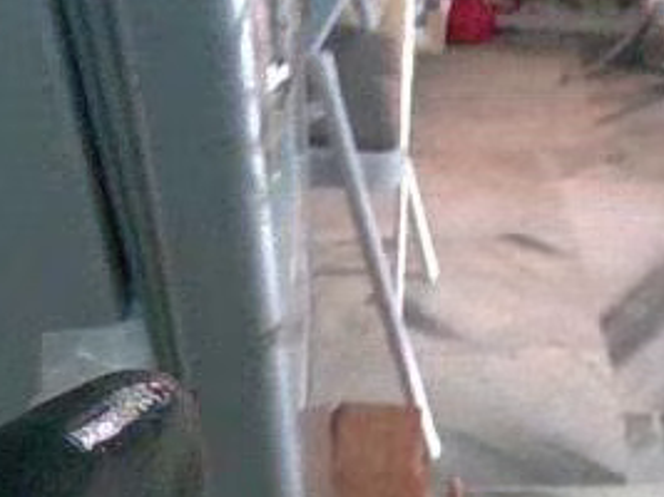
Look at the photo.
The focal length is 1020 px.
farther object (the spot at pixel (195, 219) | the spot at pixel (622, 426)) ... The spot at pixel (622, 426).
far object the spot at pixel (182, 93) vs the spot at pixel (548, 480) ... The spot at pixel (548, 480).
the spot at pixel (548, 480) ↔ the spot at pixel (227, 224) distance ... 37.8 inches.
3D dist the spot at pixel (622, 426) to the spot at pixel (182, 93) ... 42.9 inches.
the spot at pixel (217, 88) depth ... 9.8 inches.
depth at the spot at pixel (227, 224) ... 10.7 inches.
